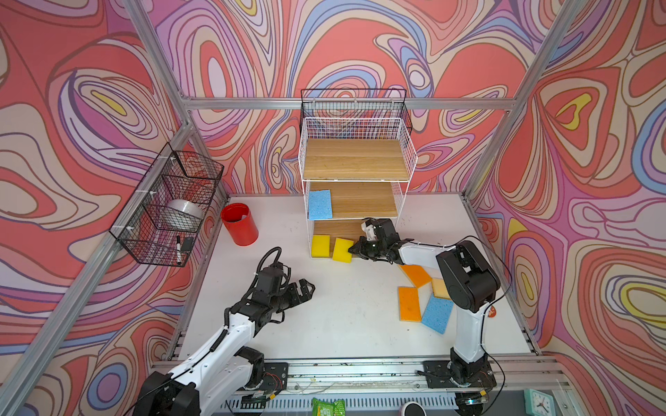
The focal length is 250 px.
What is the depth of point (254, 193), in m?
1.273
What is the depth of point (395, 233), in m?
0.817
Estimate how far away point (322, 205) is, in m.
0.843
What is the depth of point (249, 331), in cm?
56.3
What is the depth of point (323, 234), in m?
1.046
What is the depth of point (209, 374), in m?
0.452
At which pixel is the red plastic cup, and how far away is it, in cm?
(239, 222), 94.0 cm
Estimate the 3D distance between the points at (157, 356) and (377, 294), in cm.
72.7
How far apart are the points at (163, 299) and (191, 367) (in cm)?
48.9
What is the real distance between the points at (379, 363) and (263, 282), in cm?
44.5
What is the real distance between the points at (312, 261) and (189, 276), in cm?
46.9
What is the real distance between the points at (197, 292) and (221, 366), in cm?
51.8
